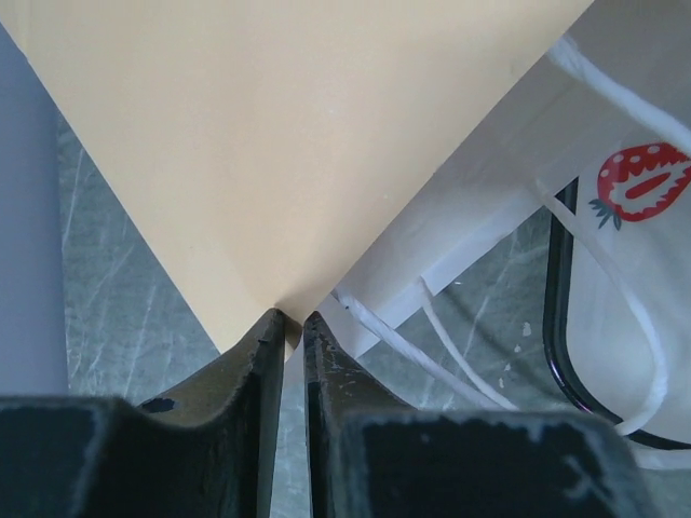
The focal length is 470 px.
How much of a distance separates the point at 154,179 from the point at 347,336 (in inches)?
4.83

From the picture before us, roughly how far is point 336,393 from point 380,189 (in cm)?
7.1

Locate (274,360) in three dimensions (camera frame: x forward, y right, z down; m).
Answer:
(0.095, -0.015, 0.021)

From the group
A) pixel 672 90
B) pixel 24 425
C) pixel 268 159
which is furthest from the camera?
pixel 672 90

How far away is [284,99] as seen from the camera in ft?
0.470

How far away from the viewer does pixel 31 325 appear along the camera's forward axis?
41.7 centimetres

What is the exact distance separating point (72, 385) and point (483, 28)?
1.536 ft

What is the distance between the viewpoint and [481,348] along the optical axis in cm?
24.4

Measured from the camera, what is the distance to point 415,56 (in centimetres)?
12.3

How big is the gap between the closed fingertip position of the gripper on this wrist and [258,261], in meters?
0.025

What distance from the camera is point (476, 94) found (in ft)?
0.390

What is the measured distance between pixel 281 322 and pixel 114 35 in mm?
146

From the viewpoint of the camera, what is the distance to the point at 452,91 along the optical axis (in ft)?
0.397

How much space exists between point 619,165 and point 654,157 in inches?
0.50

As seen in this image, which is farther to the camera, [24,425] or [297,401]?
[297,401]

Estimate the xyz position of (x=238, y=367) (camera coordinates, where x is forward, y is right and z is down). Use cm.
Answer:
(9.0, -2.1, 2.1)

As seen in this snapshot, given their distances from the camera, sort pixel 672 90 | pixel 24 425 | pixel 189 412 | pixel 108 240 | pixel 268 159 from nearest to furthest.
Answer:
pixel 24 425, pixel 189 412, pixel 268 159, pixel 672 90, pixel 108 240

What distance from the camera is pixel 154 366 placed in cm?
36.9

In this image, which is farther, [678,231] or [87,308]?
[87,308]

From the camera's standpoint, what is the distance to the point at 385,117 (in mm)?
129

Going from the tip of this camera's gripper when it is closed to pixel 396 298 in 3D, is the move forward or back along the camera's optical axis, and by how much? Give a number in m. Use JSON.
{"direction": "forward", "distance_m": 0.098}

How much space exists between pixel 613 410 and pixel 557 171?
0.348 ft

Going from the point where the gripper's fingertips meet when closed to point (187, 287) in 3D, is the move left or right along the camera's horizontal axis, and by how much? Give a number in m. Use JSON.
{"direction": "left", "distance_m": 0.047}

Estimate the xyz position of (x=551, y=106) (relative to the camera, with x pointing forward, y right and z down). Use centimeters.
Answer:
(20.7, 8.8, -6.6)

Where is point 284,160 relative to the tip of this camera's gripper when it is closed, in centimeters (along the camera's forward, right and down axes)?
(-0.1, -0.3, -5.0)

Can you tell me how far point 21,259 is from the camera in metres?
0.405

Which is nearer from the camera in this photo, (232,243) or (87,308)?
(232,243)
